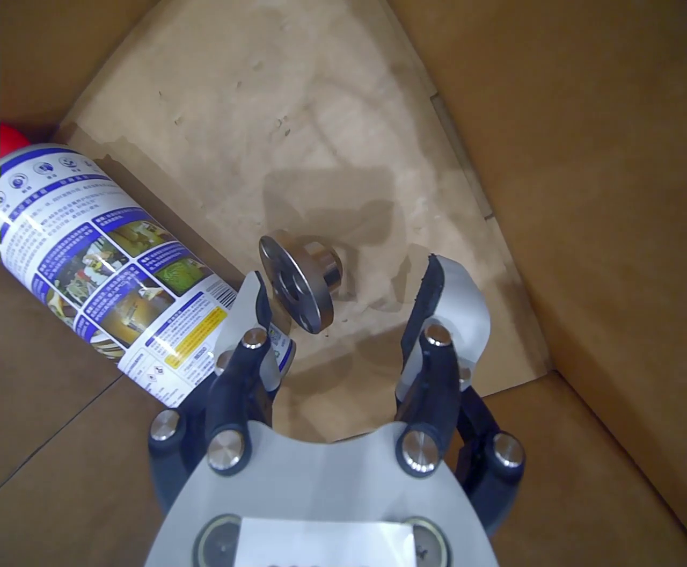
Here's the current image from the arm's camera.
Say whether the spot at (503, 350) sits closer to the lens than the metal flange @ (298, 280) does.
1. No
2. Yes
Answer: 1. No
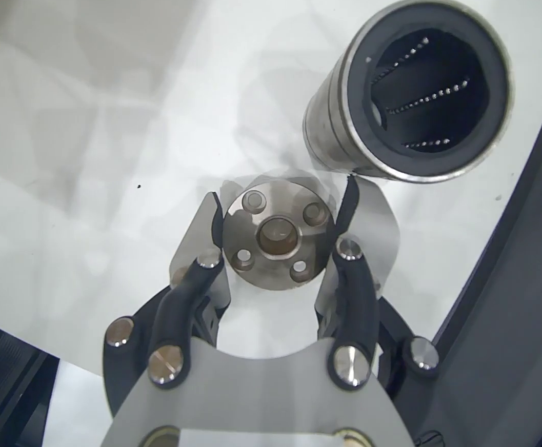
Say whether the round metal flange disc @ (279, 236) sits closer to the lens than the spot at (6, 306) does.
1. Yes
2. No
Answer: 1. Yes
